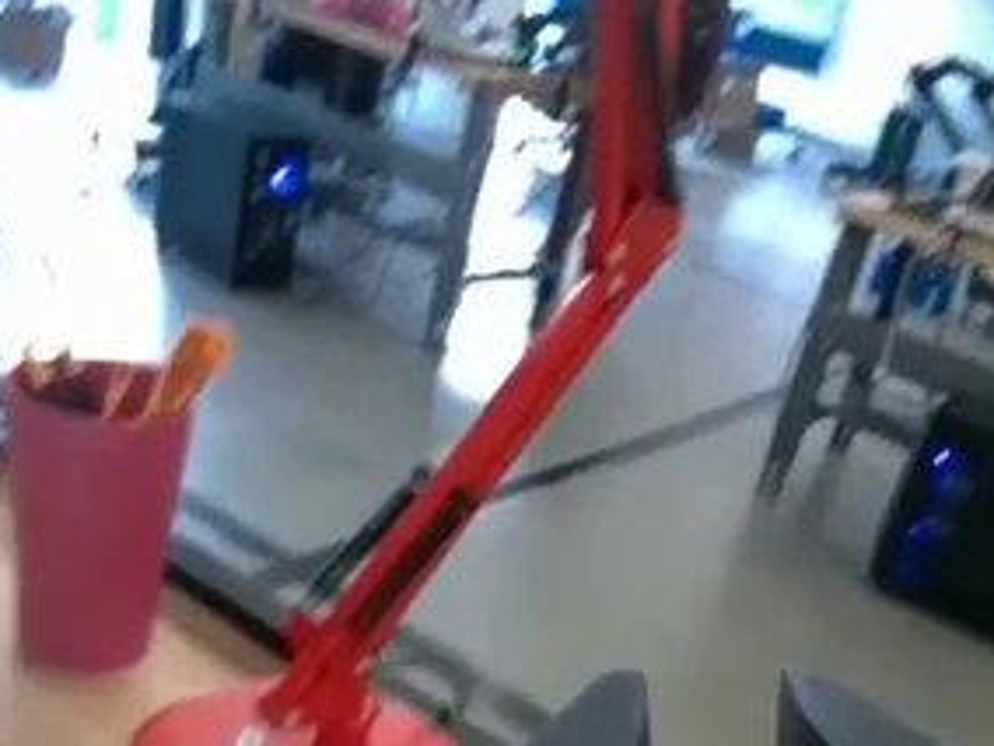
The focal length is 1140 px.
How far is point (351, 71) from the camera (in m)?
3.592
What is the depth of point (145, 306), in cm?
326.5
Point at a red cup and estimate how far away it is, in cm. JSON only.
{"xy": [92, 467], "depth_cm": 47.0}
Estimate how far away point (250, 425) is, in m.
2.786
